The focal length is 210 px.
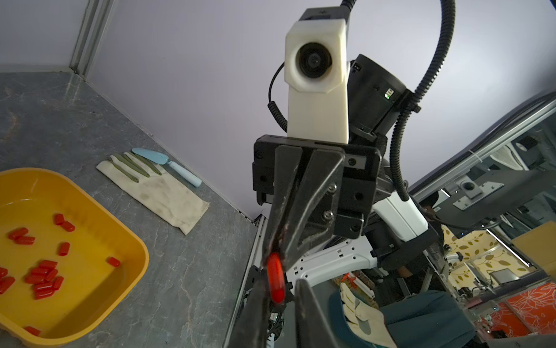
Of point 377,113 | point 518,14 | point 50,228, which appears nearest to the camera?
point 377,113

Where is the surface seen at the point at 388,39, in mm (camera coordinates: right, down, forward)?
(285, -325, 536)

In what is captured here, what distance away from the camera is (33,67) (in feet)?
1.680

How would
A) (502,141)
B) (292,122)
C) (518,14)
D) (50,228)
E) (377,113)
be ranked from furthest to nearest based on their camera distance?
(502,141) → (518,14) → (50,228) → (377,113) → (292,122)

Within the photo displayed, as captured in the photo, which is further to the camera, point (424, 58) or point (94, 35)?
point (94, 35)

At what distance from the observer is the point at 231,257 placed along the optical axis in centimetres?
57.6

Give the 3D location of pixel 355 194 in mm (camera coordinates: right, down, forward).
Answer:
(54, 13, 144)

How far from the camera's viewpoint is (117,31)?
587 millimetres

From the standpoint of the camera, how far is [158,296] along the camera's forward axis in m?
0.396

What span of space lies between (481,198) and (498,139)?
16.0cm

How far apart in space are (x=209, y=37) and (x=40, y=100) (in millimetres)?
418

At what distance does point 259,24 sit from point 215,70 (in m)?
0.169

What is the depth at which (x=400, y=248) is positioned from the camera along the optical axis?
387 mm

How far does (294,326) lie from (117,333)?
41.9cm

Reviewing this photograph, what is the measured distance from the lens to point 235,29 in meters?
0.562

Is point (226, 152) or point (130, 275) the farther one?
point (226, 152)

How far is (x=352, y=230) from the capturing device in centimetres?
14.7

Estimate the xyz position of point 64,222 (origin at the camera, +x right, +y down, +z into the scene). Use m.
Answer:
(-0.374, 0.080, 0.360)

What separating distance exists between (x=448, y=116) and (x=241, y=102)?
1.978 ft

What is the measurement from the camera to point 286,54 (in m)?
0.112

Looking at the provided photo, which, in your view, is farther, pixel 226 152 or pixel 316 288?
pixel 316 288

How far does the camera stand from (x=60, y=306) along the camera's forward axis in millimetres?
302

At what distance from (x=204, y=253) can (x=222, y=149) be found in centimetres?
31.3
